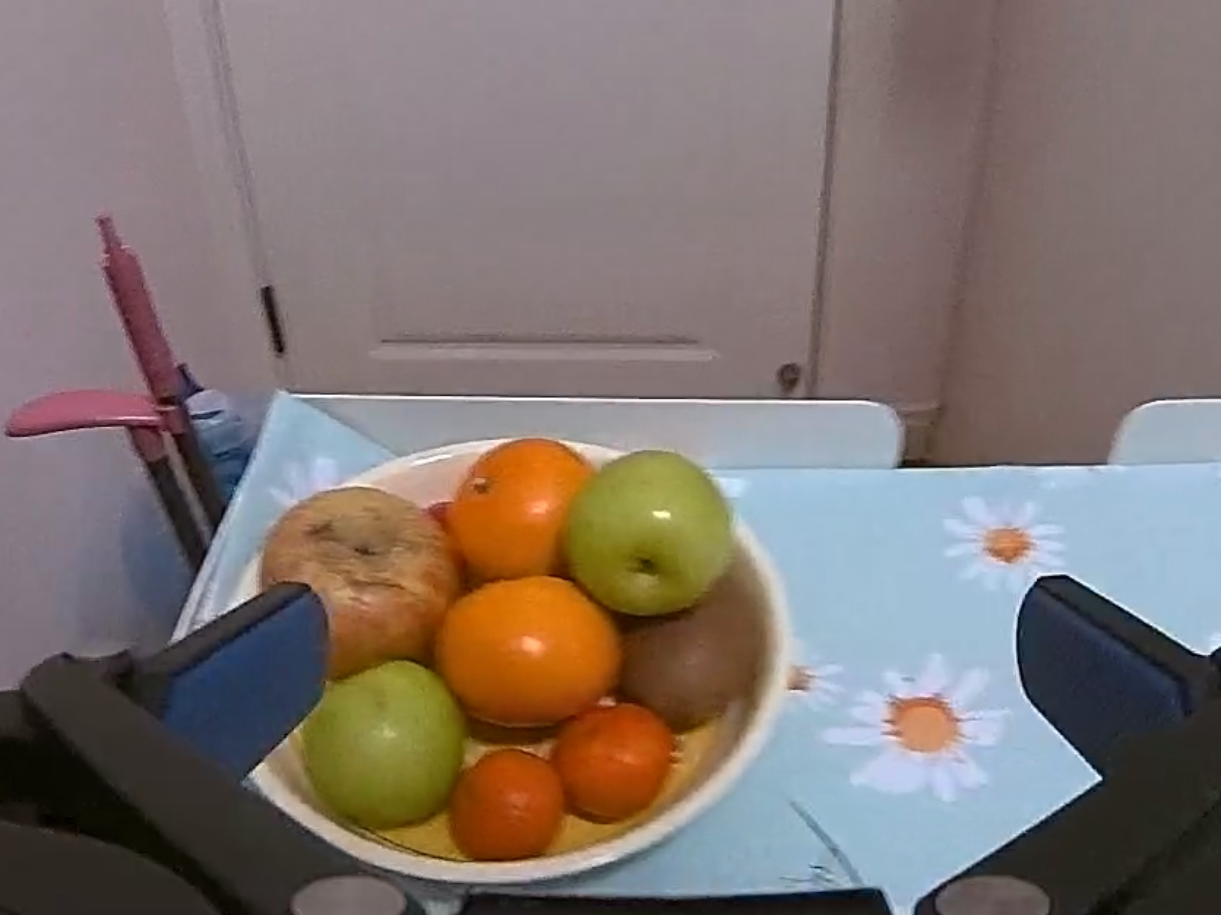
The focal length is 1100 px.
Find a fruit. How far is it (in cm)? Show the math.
Position in the image: (527, 619)
Opposite edges: (452, 691), (605, 610)
Size in pixels = sqrt((605 - 452)^2 + (691 - 610)^2) = 173 px
Physical size ≈ 5.6 cm
Depth = focal length * physical size / size in pixels = 1100 * 5.6 / 173 = 35.6 cm
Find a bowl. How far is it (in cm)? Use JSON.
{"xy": [761, 619], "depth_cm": 37.6}
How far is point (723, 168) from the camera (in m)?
1.366
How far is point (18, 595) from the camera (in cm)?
92.0
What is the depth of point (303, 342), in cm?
151.9
